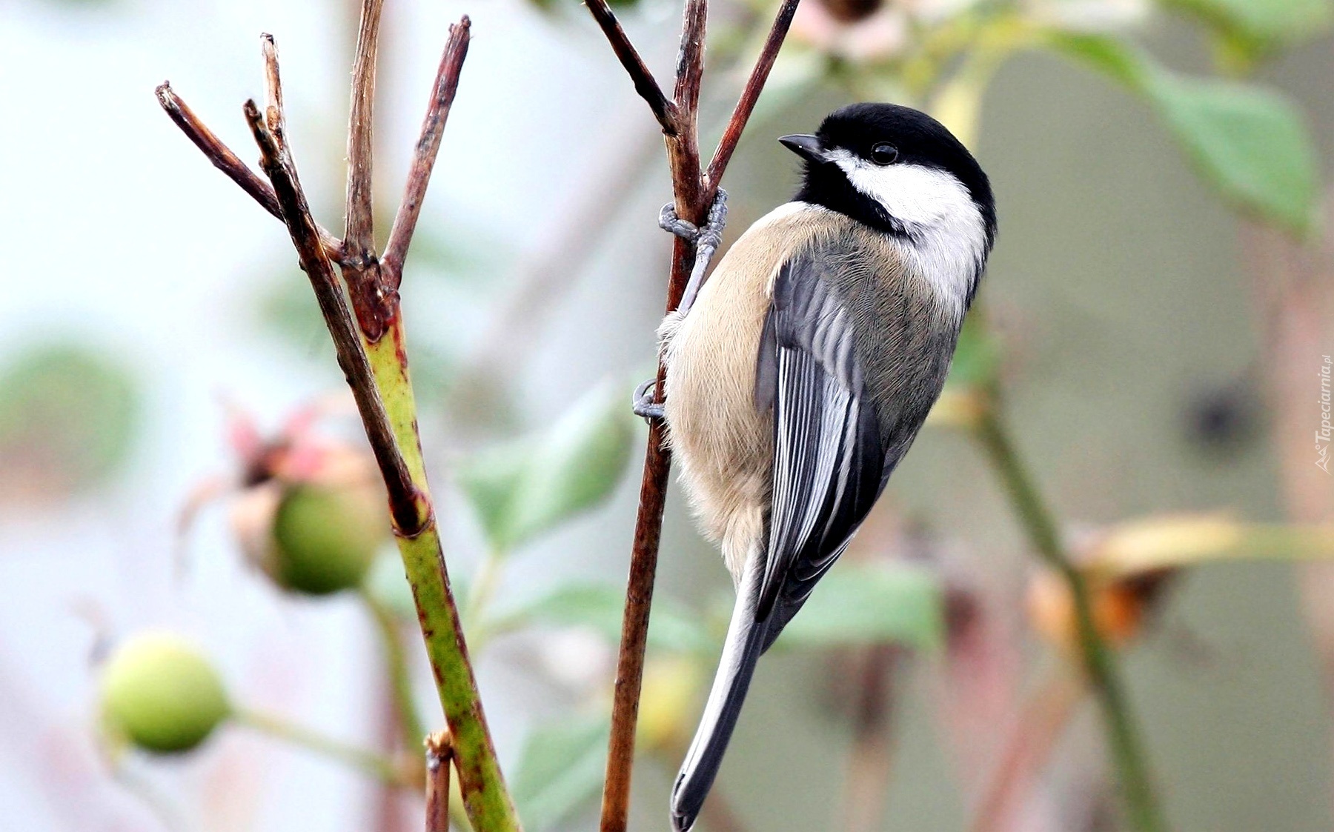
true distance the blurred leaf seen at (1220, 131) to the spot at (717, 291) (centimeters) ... 10
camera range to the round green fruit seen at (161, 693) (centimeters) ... 31
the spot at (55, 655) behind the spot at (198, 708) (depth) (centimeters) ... 19
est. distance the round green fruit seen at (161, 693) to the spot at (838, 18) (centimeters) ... 16
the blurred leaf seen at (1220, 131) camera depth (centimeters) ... 35
